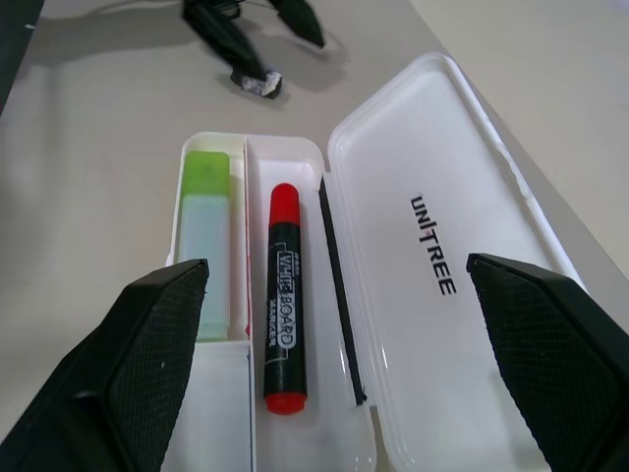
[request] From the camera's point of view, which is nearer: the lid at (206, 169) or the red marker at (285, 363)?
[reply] The nearer one is the red marker.
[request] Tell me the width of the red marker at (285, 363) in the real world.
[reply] I'd put it at 1.6 cm.
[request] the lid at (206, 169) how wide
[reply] Best guess: 2.6 cm.
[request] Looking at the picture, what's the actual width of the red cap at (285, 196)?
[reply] Around 1.6 cm across.
